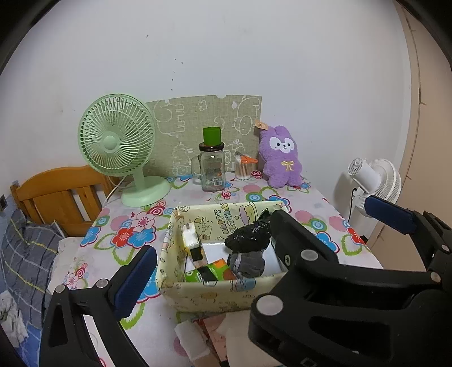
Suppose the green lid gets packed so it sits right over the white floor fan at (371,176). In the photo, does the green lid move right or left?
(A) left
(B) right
B
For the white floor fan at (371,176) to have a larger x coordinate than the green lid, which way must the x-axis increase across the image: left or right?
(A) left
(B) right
B
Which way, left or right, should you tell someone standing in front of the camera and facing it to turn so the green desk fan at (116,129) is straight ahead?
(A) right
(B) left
A
